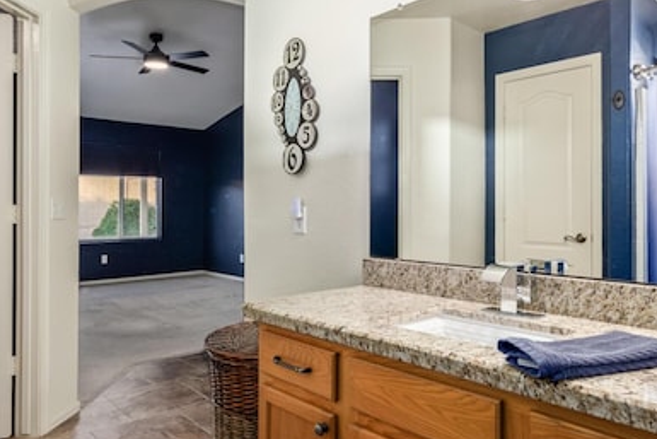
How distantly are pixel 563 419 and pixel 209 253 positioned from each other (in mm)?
8335

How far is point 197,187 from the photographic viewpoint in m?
8.79

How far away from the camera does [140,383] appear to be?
134 inches

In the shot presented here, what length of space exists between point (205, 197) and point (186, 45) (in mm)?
3550

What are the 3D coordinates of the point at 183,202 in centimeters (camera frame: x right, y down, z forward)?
(-250, -30, 861)

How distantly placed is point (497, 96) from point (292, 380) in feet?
3.61

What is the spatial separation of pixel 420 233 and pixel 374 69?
688 mm

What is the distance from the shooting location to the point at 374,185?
2038 millimetres

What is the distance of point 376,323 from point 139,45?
532cm

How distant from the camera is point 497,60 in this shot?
1648 millimetres

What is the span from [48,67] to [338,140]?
1627 millimetres

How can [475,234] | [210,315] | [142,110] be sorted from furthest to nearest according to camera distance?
[142,110] > [210,315] > [475,234]

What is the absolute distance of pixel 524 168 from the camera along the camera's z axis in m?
1.59

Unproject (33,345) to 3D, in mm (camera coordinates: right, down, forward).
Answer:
(-1511, 642, 2567)

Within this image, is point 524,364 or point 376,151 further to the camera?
point 376,151

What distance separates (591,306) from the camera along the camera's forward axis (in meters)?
1.42

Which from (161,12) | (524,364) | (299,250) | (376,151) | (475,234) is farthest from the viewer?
(161,12)

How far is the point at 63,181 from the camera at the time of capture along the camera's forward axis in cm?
273

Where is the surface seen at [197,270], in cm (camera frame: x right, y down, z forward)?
(-232, 89, 888)

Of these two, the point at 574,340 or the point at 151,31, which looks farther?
the point at 151,31

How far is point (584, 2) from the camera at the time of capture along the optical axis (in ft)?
4.75

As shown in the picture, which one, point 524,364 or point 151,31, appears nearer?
point 524,364

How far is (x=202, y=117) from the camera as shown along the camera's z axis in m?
8.26
